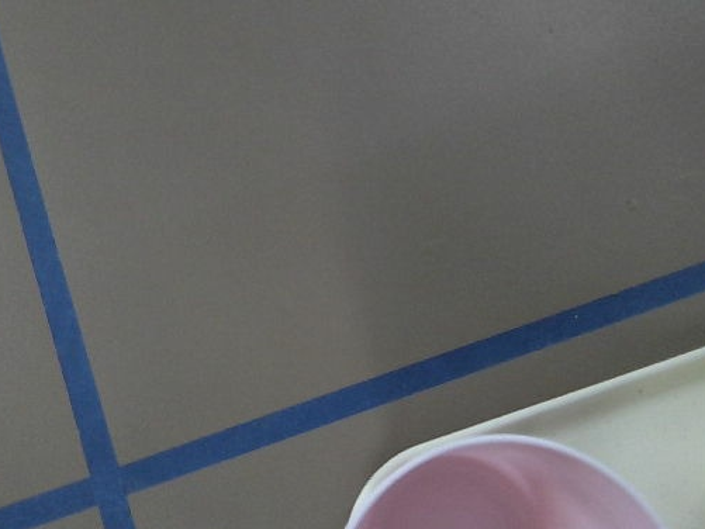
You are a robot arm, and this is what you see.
What's the camera depth reading for the surface at (x=220, y=218)? I need it in cm. Format: JSON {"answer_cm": 23.6}
Compute the norm of the vector from the surface at (x=415, y=49) to the surface at (x=249, y=76). I need it in cm. Format: JSON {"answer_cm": 6.3}
The surface at (x=169, y=42) from the surface at (x=310, y=401), distance? I need it in cm. Format: JSON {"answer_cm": 14.5}
Quick one: depth of the surface at (x=249, y=76)? I need it in cm. Format: JSON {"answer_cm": 24.8}
